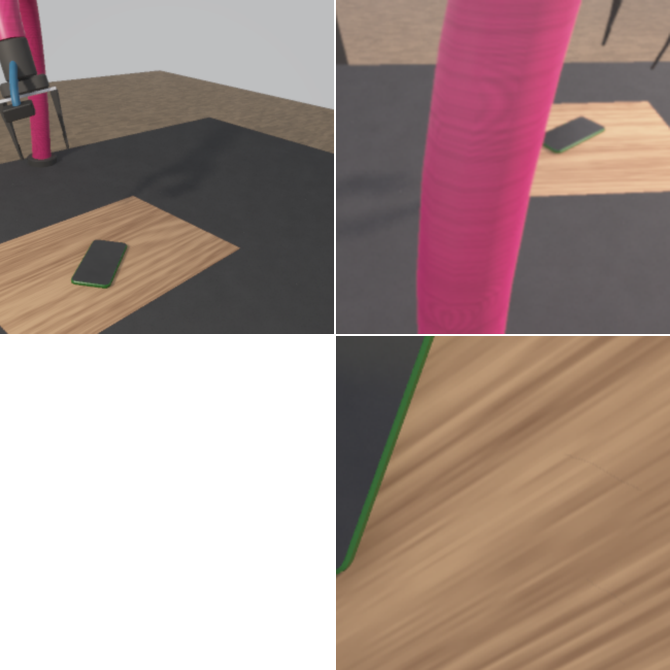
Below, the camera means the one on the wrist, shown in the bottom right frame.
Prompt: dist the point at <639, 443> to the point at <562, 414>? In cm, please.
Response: about 3 cm

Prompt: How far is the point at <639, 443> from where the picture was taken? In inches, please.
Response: about 12 in

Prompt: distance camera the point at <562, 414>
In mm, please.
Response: about 300 mm

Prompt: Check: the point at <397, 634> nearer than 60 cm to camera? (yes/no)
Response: yes

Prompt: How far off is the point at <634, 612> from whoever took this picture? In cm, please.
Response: about 30 cm

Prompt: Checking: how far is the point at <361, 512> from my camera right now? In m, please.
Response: about 0.31 m

